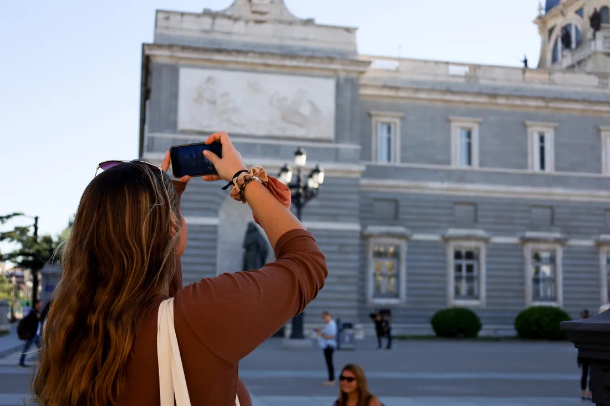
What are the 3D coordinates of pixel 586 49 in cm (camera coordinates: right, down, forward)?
(1658, -906, 4219)

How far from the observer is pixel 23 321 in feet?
56.4

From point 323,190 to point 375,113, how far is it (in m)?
5.30

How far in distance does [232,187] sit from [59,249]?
0.58m

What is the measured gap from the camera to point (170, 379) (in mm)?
1839

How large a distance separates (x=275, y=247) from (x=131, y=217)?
431mm

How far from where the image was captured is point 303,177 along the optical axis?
30.2m

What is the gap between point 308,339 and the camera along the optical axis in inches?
1044

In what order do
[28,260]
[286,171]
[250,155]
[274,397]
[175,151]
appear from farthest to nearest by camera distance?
[28,260]
[250,155]
[286,171]
[274,397]
[175,151]

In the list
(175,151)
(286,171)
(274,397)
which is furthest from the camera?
(286,171)

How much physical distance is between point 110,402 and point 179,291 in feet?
1.10

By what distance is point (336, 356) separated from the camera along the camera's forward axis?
21.2 m

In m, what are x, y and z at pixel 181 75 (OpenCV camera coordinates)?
(-5.18, -5.34, 30.02)

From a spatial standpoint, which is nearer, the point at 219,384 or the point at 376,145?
the point at 219,384

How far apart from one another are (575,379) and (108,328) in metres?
16.5

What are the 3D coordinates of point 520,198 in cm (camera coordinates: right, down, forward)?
(1049, -24, 3484)

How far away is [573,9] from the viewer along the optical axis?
4716 centimetres

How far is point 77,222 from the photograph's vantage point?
1986mm

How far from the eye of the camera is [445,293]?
33.6 m

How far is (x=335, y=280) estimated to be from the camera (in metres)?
30.5

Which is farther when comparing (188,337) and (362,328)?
(362,328)

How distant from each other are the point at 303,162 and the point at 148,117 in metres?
10.8
